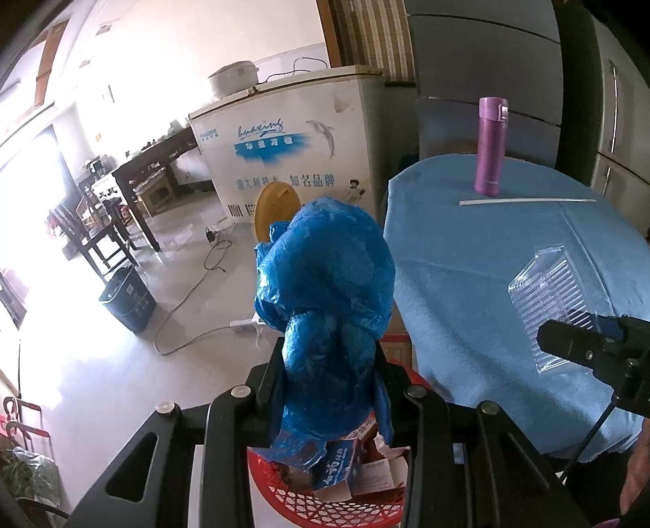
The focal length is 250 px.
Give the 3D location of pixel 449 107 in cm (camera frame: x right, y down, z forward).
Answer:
(44.3, -57.4, 70.0)

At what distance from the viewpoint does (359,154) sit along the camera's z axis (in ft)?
3.43

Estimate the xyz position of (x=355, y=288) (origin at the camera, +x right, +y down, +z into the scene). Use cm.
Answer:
(1.1, 0.9, 9.4)

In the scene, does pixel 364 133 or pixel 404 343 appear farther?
pixel 364 133

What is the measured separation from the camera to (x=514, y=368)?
0.20 m

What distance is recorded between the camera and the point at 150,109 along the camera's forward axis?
6.513ft

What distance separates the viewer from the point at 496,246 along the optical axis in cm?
34.1

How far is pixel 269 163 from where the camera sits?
1.25 meters

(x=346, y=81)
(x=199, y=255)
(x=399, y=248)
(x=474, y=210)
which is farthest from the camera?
(x=199, y=255)

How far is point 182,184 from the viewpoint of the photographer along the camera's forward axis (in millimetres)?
2638

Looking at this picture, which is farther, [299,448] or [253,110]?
[253,110]

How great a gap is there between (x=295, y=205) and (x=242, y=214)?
0.60 metres

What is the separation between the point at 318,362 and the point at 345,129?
1.10 meters

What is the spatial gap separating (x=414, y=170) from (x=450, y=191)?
0.13 m

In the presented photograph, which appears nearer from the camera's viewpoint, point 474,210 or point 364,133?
point 474,210

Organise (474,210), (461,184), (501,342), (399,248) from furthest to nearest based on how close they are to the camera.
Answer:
(461,184) → (474,210) → (399,248) → (501,342)

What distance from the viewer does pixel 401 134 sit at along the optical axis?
54.20 inches

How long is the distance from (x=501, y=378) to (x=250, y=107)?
135.9 cm

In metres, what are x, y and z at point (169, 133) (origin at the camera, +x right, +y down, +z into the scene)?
(-1.546, -1.333, 1.922)

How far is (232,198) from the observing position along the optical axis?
1533mm

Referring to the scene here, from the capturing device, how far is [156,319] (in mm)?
1199

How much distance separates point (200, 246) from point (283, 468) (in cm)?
170.9

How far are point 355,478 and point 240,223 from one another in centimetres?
167.9
